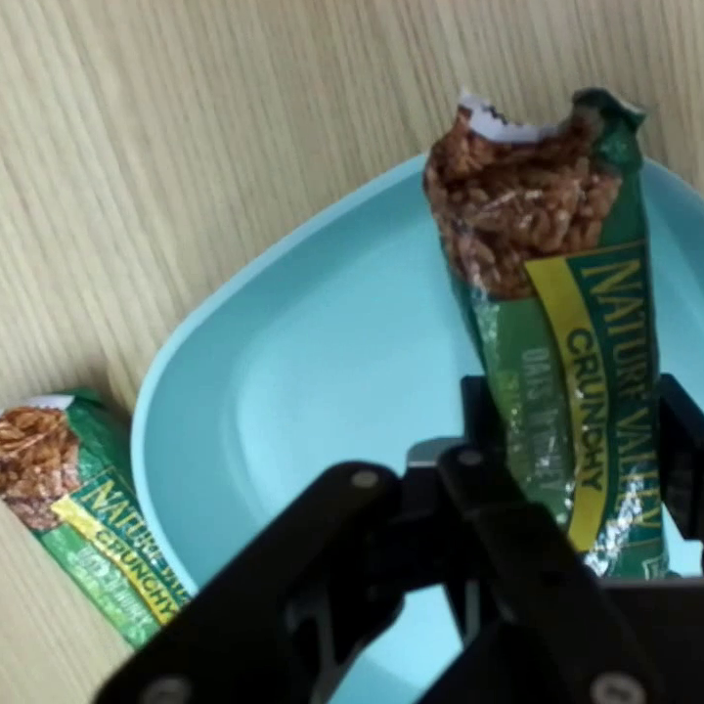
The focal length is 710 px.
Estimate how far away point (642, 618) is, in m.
0.09
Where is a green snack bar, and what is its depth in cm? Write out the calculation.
Pixel: (531, 187)
Endpoints: (474, 342), (654, 331)
Apparent size = sqrt((654 - 474)^2 + (342 - 331)^2) = 180 px
True size: about 3.6 cm
Distance from the camera = focal length * true size / apparent size = 710 * 3.6 / 180 = 14.2 cm
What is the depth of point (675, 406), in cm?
14.7
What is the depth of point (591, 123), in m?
0.13
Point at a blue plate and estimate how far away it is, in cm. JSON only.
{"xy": [304, 374], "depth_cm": 22.4}
